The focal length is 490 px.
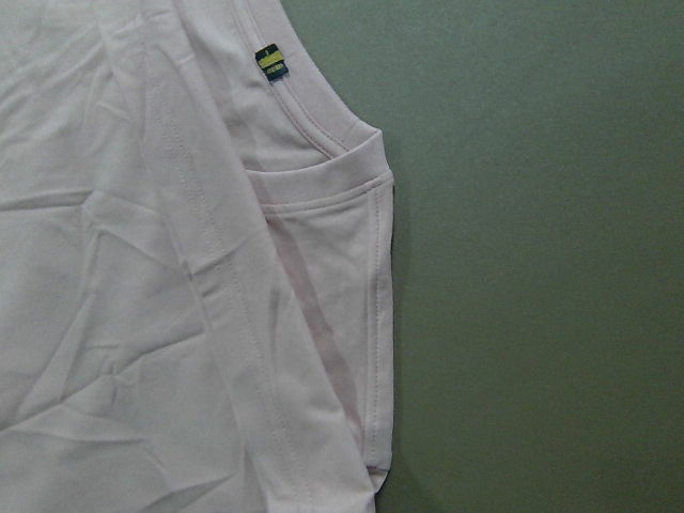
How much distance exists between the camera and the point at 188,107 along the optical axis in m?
0.247

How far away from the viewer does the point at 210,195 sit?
244mm

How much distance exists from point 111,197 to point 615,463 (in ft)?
0.878

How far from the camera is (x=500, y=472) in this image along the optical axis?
218 mm

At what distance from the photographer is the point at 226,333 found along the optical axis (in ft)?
0.789

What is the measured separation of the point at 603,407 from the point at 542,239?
0.251ft

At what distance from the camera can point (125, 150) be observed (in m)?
0.254

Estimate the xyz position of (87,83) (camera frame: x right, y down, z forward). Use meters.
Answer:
(-0.135, -0.090, 0.260)

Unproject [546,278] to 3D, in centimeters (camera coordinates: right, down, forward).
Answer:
(9.0, 1.0, 21.9)

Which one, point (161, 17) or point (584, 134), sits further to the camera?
point (161, 17)

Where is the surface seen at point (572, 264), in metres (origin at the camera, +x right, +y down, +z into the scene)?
(0.101, 0.004, 0.217)

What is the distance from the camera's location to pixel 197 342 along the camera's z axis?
243 millimetres

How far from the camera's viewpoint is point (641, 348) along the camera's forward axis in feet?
0.691

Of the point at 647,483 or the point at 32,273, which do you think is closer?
the point at 647,483

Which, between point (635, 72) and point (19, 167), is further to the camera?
point (19, 167)

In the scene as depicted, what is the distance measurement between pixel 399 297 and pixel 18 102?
22.9cm

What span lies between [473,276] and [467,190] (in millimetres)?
39

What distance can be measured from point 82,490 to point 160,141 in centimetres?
18.1

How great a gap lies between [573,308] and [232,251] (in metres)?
0.159

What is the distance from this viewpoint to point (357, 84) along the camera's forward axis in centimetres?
23.8

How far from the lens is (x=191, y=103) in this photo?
0.811 feet
